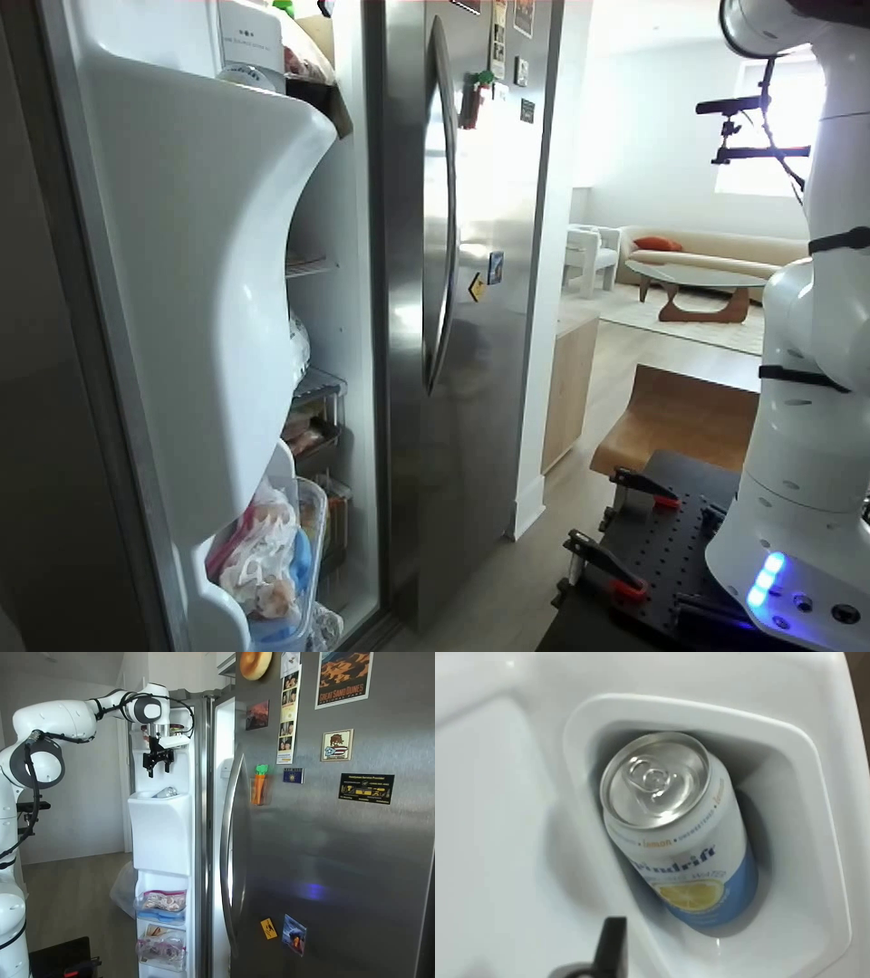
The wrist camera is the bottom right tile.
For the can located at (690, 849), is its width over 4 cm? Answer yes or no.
Yes
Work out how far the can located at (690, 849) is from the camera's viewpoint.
Roughly 24.1 cm
